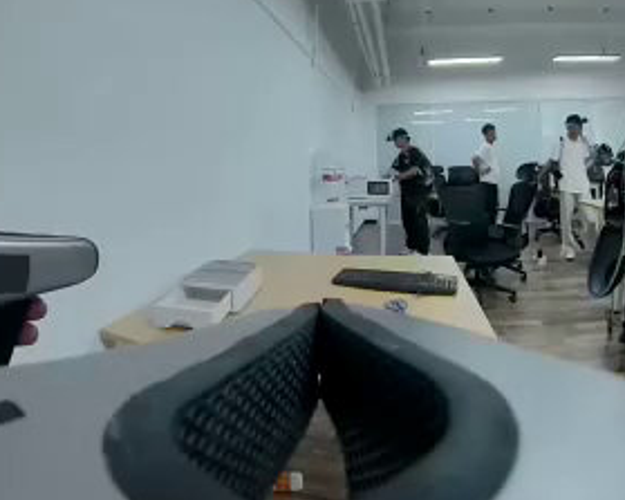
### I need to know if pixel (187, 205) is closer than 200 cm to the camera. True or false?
true

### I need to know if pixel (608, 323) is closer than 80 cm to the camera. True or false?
false

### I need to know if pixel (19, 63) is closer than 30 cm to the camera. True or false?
false

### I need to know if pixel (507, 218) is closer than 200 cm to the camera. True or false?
false

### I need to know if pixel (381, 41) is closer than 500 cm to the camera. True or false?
true

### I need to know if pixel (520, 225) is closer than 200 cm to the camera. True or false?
false

